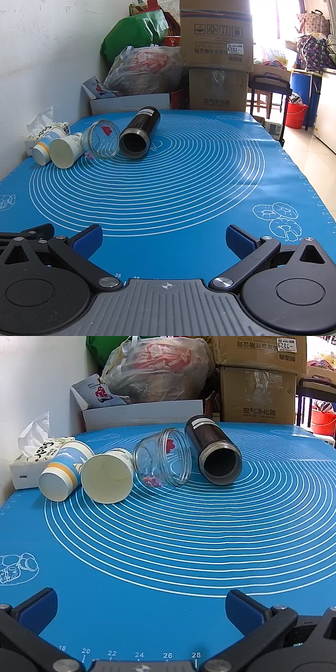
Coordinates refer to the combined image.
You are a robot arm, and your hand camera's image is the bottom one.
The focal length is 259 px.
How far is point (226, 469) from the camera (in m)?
0.333
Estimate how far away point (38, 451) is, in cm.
40.1
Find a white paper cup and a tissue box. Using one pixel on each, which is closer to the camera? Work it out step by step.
White paper cup: at (109, 475), depth ≈ 31.8 cm
Tissue box: at (33, 460), depth ≈ 38.5 cm
Compare the depths: 31.8 < 38.5
Closer: white paper cup
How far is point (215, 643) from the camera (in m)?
0.161
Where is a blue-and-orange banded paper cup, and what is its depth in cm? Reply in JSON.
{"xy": [63, 470], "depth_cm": 33.7}
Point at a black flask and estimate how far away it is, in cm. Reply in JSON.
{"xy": [214, 449], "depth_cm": 31.2}
